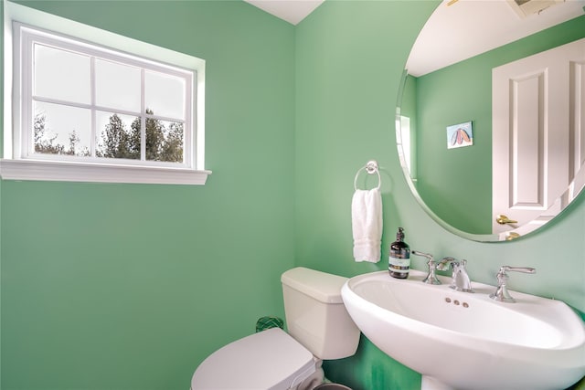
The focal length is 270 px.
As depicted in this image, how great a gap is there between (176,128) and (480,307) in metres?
1.60

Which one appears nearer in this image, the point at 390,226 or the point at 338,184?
the point at 390,226

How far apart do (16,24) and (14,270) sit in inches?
40.5

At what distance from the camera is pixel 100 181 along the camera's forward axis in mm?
1188

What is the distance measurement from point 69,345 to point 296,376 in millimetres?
977

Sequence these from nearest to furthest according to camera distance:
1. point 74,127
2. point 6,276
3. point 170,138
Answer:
point 6,276 → point 74,127 → point 170,138

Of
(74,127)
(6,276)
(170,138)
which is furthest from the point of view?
(170,138)

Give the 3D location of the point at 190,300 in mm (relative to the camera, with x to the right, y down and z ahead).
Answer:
(-542, 559, 1421)

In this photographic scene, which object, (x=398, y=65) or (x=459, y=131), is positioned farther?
(x=398, y=65)

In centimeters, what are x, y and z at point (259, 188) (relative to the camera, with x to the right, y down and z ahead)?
(-21, -4, 165)

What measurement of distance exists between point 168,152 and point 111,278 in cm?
69

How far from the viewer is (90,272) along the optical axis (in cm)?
118

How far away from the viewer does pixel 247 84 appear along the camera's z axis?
1600 millimetres

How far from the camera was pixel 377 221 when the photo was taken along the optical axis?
47.8 inches

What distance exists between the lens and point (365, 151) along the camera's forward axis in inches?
53.0

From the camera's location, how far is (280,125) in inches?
68.6

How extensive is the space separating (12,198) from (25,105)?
0.42 meters

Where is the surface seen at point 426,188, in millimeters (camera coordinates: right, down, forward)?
(555, -27, 1106)

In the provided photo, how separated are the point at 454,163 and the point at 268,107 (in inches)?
43.5

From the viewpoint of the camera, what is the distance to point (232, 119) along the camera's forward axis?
155 cm

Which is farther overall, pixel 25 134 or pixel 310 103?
pixel 310 103

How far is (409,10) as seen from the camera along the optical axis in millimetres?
1162

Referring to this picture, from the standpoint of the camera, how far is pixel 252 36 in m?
1.62
